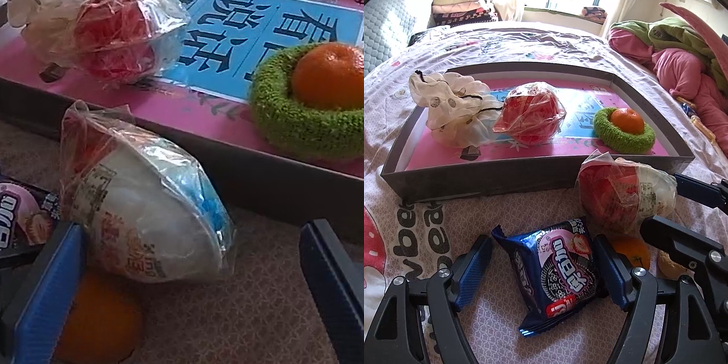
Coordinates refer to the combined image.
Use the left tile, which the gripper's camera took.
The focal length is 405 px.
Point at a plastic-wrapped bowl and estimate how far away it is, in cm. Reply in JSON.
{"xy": [148, 221], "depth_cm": 11.1}
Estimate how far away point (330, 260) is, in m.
0.09
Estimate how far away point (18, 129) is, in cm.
20.9
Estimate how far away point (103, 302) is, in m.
0.12
